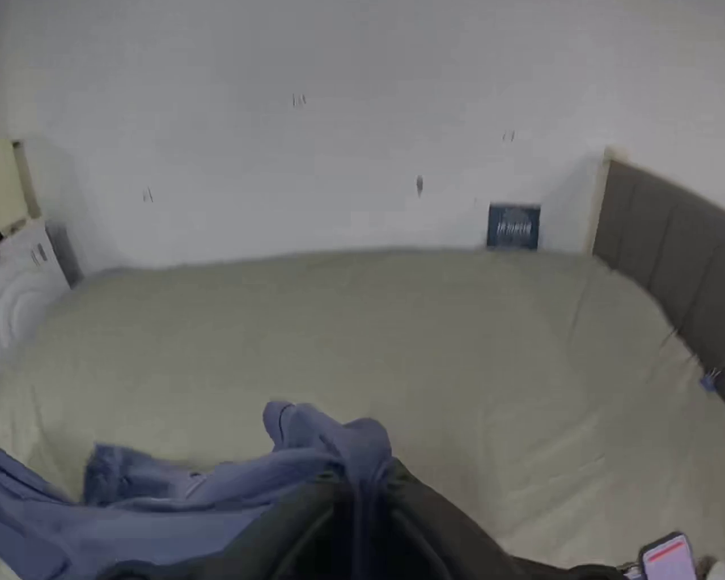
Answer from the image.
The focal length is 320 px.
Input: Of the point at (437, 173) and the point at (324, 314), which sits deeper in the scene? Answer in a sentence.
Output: Measured from the camera, the farther of the point at (437, 173) and the point at (324, 314) is the point at (437, 173).
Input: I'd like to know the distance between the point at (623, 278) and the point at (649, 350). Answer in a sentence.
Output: In the real scene, the point at (623, 278) and the point at (649, 350) are separated by 11.7in, point to point.
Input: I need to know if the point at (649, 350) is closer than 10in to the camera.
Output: no
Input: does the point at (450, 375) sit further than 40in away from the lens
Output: no
